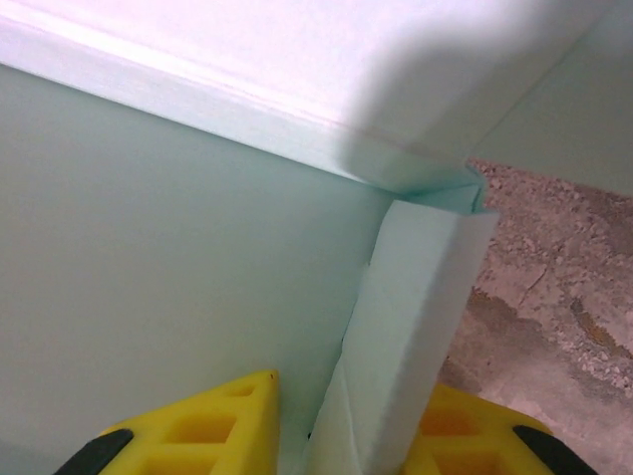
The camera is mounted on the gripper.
Query: Which lies at a shorter distance from the camera: the paper box located at (x=146, y=248) or pixel (x=246, y=429)?
Result: Pixel (x=246, y=429).
Query: From the camera, how far is pixel (x=19, y=149) in m?
Result: 0.087 meters.
Query: Please compute the straight-line distance between the paper box located at (x=146, y=248) and pixel (x=327, y=335). Answer in m.
Result: 0.046 meters.
Query: Find the distance between pixel (x=272, y=169) and the camera. Answer in m.
Result: 0.086 meters.
